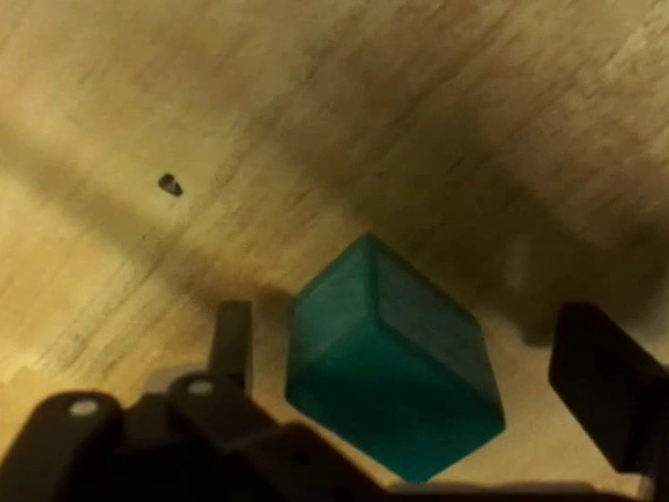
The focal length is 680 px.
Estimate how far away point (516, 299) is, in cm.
16.3
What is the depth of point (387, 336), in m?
0.131
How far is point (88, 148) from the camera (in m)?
0.151
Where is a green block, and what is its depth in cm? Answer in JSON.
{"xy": [392, 382], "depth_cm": 13.6}
